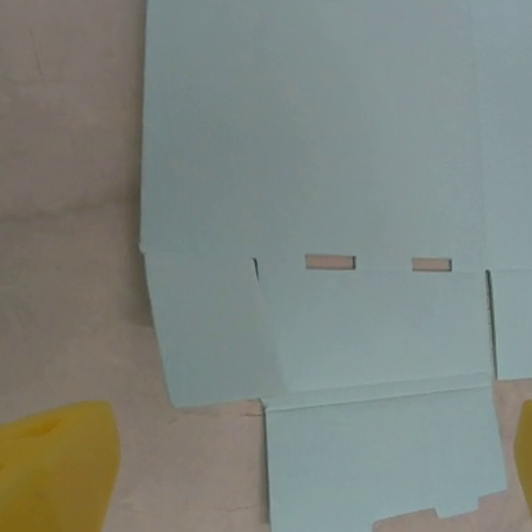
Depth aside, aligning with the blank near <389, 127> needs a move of 3.0 centimetres to the right and 1.4 centimetres up.
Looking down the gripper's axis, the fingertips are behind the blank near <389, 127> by 13.8 centimetres.
